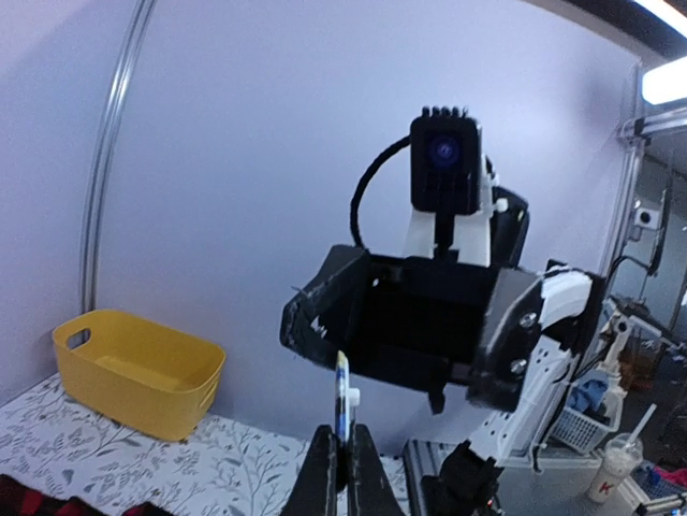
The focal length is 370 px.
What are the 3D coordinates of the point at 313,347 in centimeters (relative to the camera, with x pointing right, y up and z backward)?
(-1.1, -4.1, -15.4)

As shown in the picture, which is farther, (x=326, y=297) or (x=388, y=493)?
(x=326, y=297)

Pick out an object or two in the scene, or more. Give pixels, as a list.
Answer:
- brooch [342,396]

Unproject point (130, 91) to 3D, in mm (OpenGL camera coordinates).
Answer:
(-422, 323, -606)

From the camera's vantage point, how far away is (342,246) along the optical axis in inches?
7.53

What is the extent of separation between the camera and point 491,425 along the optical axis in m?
0.44

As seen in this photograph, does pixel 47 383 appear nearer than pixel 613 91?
Yes

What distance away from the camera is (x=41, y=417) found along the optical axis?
426 mm

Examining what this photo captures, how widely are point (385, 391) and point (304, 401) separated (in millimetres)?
162

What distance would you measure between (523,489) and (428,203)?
0.68 m

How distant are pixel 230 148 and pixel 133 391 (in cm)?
44.0

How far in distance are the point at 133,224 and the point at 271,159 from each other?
310mm

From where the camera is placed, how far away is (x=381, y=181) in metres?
0.61

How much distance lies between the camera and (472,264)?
0.17m

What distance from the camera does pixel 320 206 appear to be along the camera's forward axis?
2.050ft

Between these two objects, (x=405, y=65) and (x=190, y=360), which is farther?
(x=190, y=360)

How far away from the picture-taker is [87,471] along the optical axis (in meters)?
0.38

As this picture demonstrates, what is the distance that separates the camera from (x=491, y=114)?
0.58m
